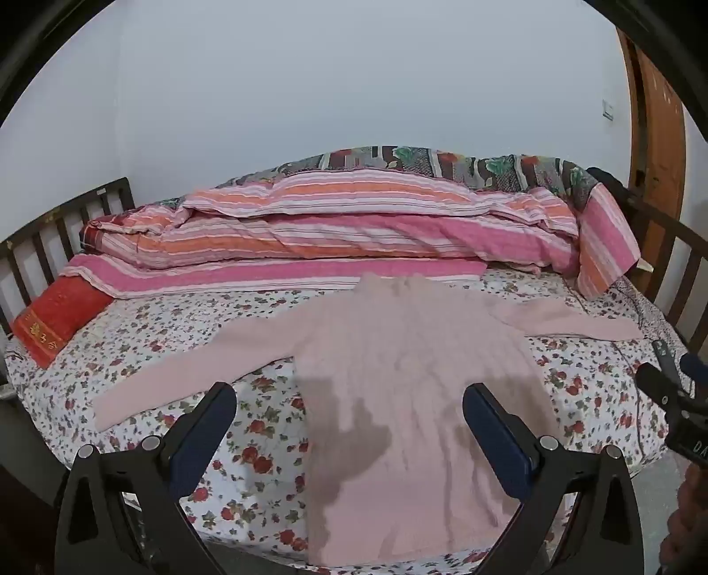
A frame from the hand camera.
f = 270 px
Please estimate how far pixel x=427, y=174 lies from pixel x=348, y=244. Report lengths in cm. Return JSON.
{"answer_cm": 29.6}
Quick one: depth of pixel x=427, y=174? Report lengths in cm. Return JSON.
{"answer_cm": 63.9}
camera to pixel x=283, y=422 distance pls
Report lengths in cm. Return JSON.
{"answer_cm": 30.5}
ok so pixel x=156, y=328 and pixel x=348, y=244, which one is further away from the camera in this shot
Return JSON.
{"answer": "pixel x=348, y=244"}
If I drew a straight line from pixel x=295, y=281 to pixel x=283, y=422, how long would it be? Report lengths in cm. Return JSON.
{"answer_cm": 35.7}
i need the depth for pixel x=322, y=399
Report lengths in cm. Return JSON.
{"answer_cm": 32.9}
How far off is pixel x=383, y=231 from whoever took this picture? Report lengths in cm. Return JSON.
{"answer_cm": 59.5}
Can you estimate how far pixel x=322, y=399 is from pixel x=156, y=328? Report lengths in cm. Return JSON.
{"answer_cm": 39.8}
